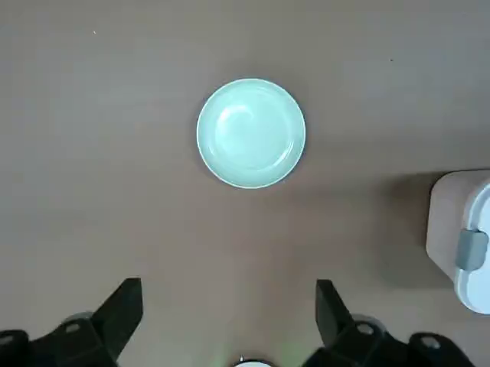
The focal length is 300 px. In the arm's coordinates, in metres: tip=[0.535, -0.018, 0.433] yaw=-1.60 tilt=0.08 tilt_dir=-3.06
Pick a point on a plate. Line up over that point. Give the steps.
Plate: pixel (250, 122)
Going straight down, the gripper lands at: (243, 168)
Error right in the picture ≈ 0.013 m
Error up in the picture ≈ 0.086 m
Picture right, in the arm's axes = (cos(yaw), sin(yaw)) = (cos(-1.60), sin(-1.60)) = (-0.029, -1.000)
Picture up, in the arm's axes = (-sin(yaw), cos(yaw)) = (1.000, -0.029)
Move = error right × picture right + error up × picture up = 0.013 × (-0.029, -1.000) + 0.086 × (1.000, -0.029) = (0.086, -0.015) m
Goal = tip + move = (0.535, -0.018) + (0.086, -0.015) = (0.621, -0.033) m
Length of the move = √(0.086² + (-0.015)²) = 0.087 m
Lined up to begin with (within 0.02 m)? 0.087 ≥ 0.02, so no
